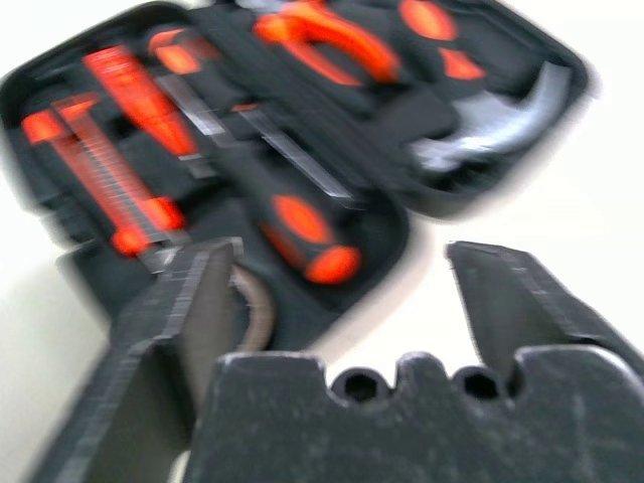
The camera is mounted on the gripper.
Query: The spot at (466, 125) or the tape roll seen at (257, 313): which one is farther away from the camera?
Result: spot at (466, 125)
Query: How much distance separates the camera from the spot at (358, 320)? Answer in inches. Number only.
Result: 6.9
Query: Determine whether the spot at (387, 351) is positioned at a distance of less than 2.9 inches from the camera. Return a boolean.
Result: False
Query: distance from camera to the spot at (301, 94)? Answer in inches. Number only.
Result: 8.8
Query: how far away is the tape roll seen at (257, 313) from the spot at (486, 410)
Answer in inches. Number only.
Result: 5.3
